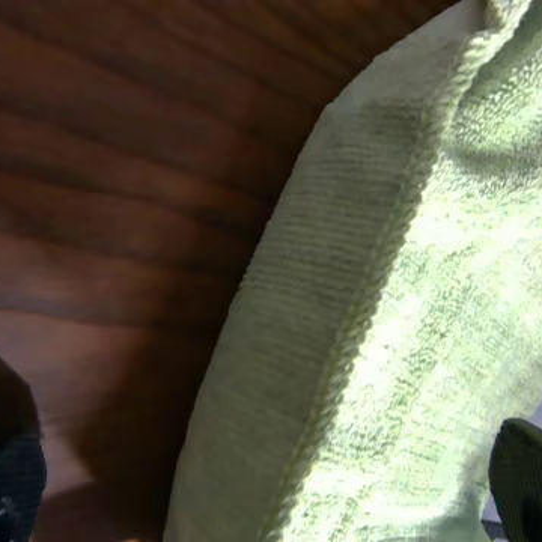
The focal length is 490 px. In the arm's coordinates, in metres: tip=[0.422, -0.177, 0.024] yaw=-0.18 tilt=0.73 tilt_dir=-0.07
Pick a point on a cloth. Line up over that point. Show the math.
Cloth: pixel (396, 341)
Where the gripper would land: (253, 444)
Gap right in the image ~ 0.093 m
Gap up in the image ~ -0.023 m (measured parallel to the ground, though from here the point appears above the landing spot)
Image right, in the arm's axes = (cos(yaw), sin(yaw)) = (cos(-0.18), sin(-0.18)) = (0.984, -0.179)
Image up, in the arm's axes = (-sin(yaw), cos(yaw)) = (0.179, 0.984)
Move = gap right * image right + gap up * image up = 0.093 * (0.984, -0.179) + (-0.023) * (0.179, 0.984) = (0.087, -0.039) m
Target = tip + move = (0.422, -0.177) + (0.087, -0.039) = (0.509, -0.216) m
Length of the move = sqrt(0.087**2 + (-0.039)**2) = 0.095 m
Lined up to begin with (within 0.02 m)? 0.095 >= 0.02, so no
